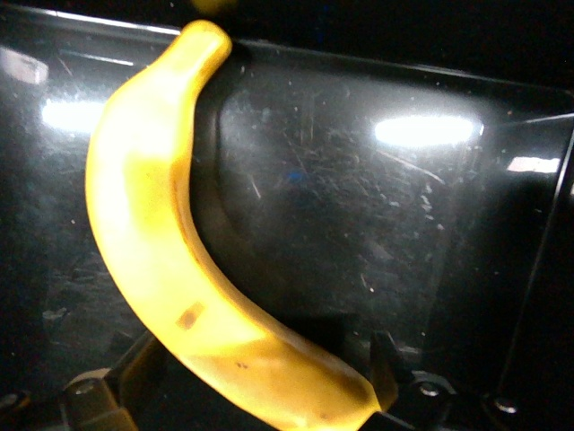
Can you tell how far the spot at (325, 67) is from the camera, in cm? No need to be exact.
15 cm.
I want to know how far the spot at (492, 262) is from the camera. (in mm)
156 mm.
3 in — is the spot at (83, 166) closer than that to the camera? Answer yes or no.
No.
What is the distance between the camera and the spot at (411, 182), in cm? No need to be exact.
15 cm.
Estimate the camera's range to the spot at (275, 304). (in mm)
165 mm.
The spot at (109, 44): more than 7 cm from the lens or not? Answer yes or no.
Yes.
